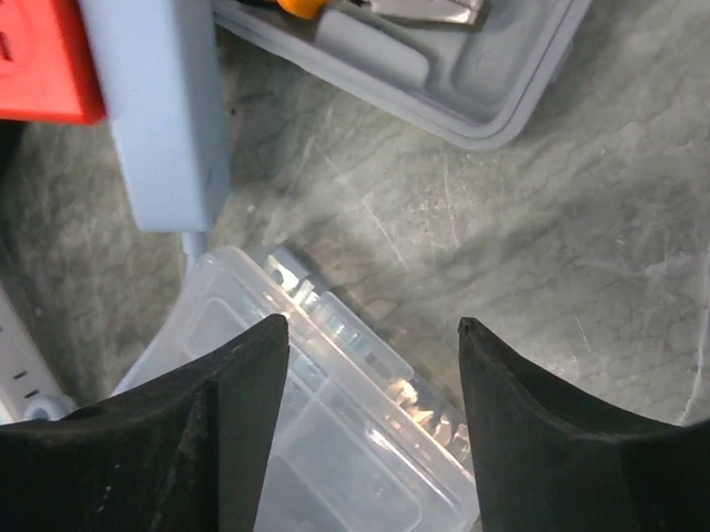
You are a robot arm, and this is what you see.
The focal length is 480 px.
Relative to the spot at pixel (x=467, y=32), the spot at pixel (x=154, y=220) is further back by 2.9 centimeters.
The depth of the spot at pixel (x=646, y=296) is 15.0 centimeters.
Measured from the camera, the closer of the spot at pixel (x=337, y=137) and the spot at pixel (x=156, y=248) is the spot at pixel (x=337, y=137).
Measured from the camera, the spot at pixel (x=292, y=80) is 19.9 centimeters away.
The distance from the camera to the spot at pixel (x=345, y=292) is 20.8 centimeters.
